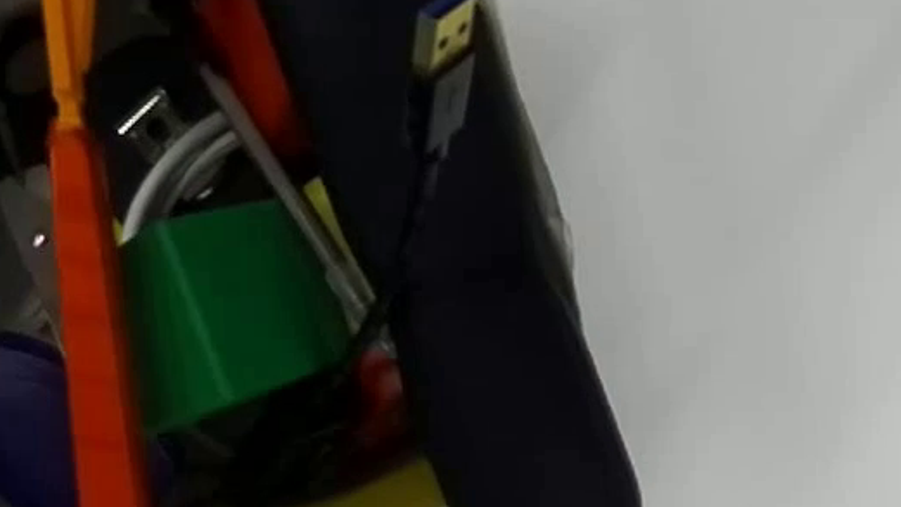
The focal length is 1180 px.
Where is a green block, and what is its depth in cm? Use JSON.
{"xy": [236, 319], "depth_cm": 30.7}
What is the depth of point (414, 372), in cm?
29.6
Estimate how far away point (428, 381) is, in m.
0.294
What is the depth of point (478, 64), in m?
0.291
